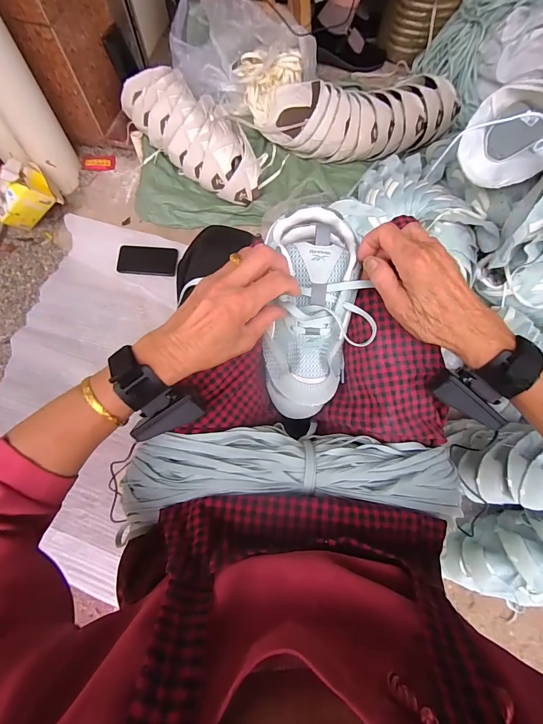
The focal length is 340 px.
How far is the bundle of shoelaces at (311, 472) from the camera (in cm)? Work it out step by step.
Edge pixels: (119, 491), (455, 467)
Real span: about 36.2 cm
Span in the image = sqrt((455 - 119)^2 + (491 - 467)^2) = 337 px
Distance = focal length * real span / span in the image = 340 * 36.2 / 337 = 36.5 cm
